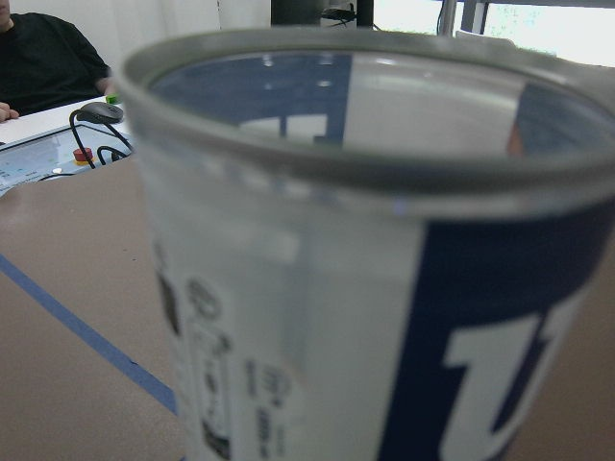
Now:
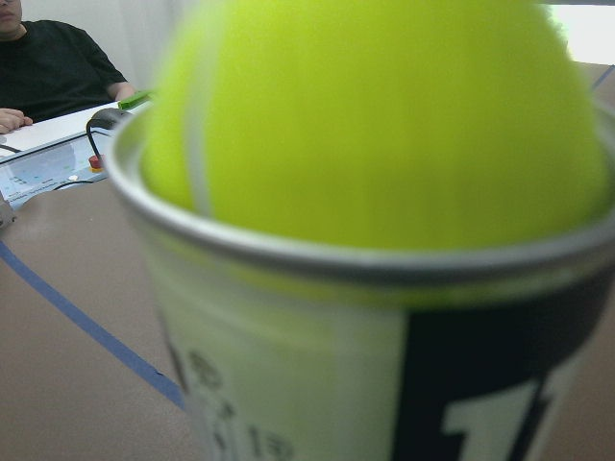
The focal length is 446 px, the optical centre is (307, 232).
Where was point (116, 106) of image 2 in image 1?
[104, 100]
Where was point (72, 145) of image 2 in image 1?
[57, 139]
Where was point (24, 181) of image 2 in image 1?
[7, 173]
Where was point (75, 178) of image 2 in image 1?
[59, 170]
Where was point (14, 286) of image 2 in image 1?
out of view
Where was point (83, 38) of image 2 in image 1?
[71, 32]
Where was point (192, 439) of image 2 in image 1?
[163, 426]
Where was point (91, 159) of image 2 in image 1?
[76, 153]
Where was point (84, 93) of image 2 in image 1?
[72, 87]
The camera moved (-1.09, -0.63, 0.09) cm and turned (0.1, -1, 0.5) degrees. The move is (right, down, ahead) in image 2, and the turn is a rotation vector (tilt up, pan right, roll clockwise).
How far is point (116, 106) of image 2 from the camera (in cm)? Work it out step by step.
In image 1: (104, 100)
Lens distortion: small
Corrected for the turn = (104, 100) rotated by (-0.1, 1, -0.5) degrees = (112, 104)
Disparity in x = 112 − 116 = -4 px, too small to triangulate
Estimated depth ≈ 121.8 cm
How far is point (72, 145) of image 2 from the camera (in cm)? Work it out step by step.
In image 1: (57, 139)
Lens distortion: small
Corrected for the turn = (57, 139) rotated by (-0.1, 1, -0.5) degrees = (66, 143)
Disparity in x = 66 − 72 = -6 px, too small to triangulate
Estimated depth ≈ 87.9 cm
